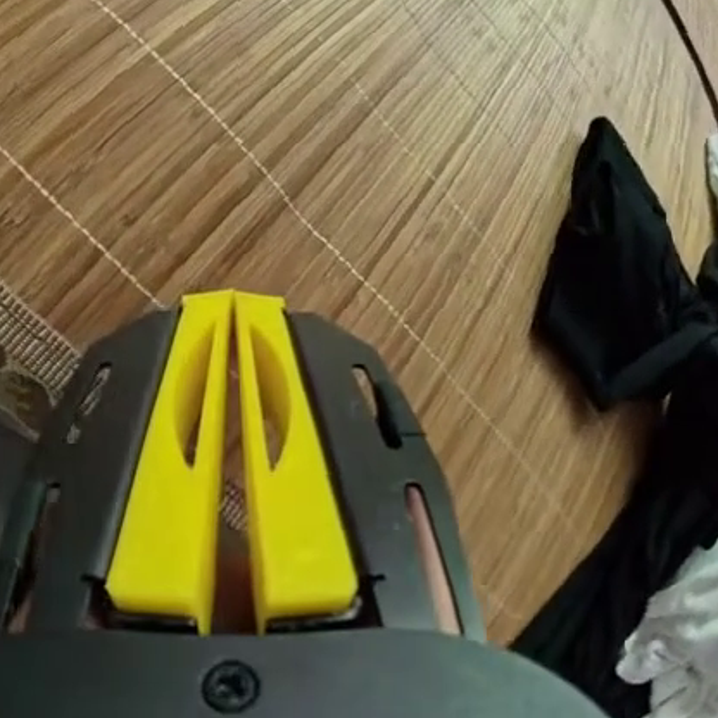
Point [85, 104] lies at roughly 0.136m from the camera.
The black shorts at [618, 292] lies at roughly 0.290m from the camera.
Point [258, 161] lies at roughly 0.178m from the camera.
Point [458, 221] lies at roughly 0.243m from the camera.
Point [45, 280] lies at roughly 0.134m from the camera.
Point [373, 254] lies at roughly 0.213m from the camera.
